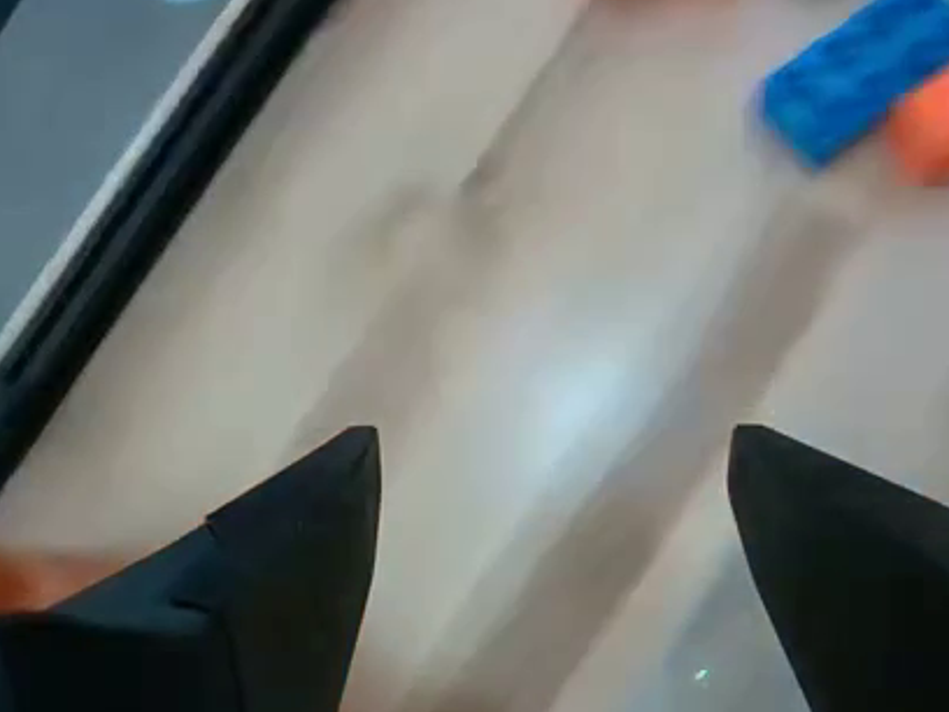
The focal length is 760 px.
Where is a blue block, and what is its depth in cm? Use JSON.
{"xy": [831, 94], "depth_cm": 24.0}
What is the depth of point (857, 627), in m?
0.076
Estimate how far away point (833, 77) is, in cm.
24.1
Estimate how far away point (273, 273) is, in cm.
29.8
